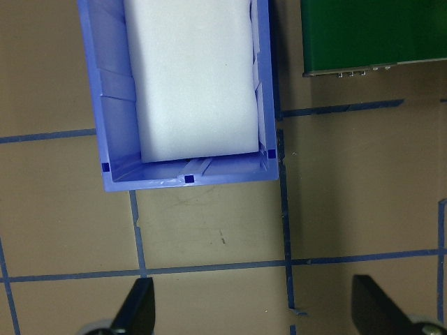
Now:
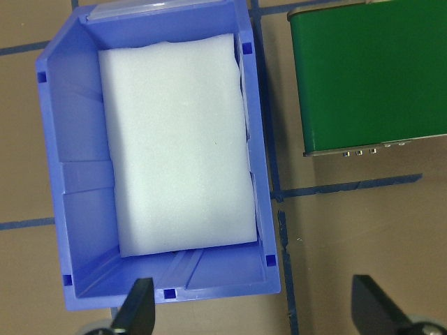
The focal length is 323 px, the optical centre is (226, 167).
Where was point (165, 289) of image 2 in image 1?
[185, 175]
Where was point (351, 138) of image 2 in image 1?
[344, 60]
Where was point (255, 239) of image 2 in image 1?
[257, 150]
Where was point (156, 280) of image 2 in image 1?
[176, 173]
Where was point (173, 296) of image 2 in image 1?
[192, 180]
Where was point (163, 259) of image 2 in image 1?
[178, 164]
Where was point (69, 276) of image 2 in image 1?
[107, 163]
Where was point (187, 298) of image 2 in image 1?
[203, 182]
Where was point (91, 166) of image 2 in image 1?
[119, 78]
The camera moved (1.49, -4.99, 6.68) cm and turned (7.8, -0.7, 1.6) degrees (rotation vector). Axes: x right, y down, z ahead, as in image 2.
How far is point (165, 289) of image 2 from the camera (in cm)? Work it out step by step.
Same point in image 1: (185, 175)
Lens distortion: small
With the camera's turn undone = (185, 175) rotated by (-7.8, 0.7, -1.6) degrees = (189, 220)
Parallax in y = 220 − 289 = -69 px
Pixels from centre = 220 − 167 = 53 px
Depth = (focal length × move down − pixels from centre × move ahead) / parallax = (323 × (-4.99) − 53 × 6.68) / (-69) = (-1611.77 − 354.04) / (-69) = -1965.81 / (-69) = 28.5 cm
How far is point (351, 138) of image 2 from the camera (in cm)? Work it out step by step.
Same point in image 1: (344, 60)
Lens distortion: small
With the camera's turn undone = (344, 60) rotated by (-7.8, 0.7, -1.6) degrees = (342, 103)
Parallax in y = 103 − 138 = -35 px
Pixels from centre = 103 − 167 = -64 px
Depth = (focal length × move down − pixels from centre × move ahead) / parallax = (323 × (-4.99) − (-64) × 6.68) / (-35) = (-1611.77 − (-427.52)) / (-35) = -1184.25 / (-35) = 33.8 cm
